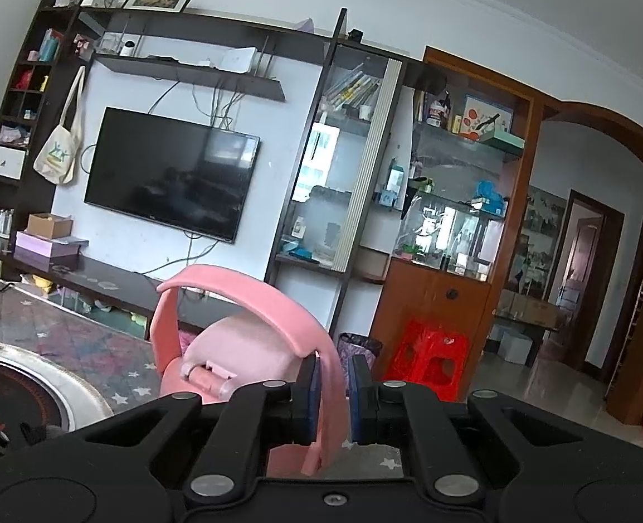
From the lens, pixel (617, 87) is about 8 feet away.
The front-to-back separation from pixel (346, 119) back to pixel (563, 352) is 9 feet.
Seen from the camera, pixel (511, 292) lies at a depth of 14 feet.
